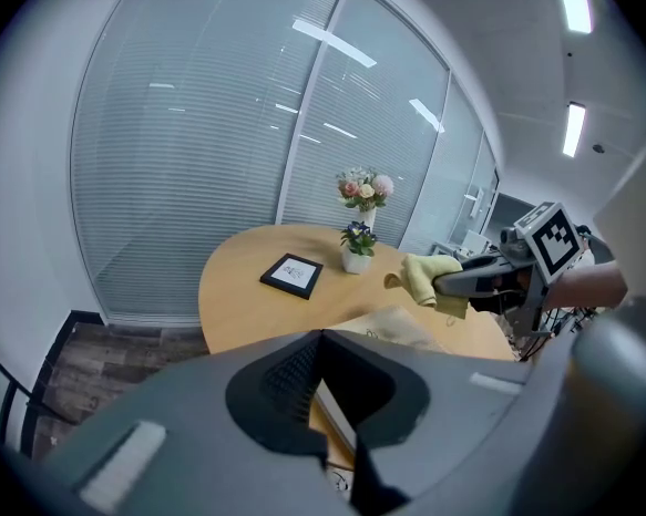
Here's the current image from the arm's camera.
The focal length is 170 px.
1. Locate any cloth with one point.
<429, 277>
